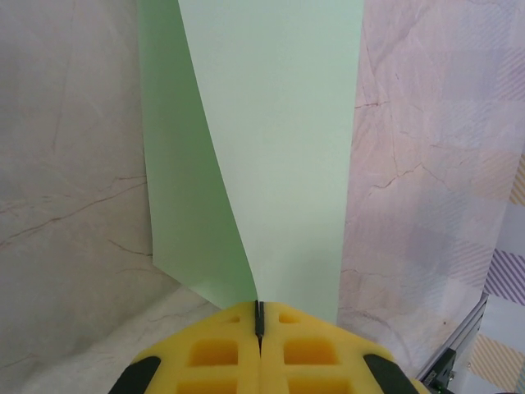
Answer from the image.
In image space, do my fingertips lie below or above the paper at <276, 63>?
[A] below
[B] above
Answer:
[A]
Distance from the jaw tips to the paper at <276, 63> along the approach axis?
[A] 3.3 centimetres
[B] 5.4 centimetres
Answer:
[B]
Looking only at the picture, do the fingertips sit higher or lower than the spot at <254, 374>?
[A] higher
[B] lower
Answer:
[A]
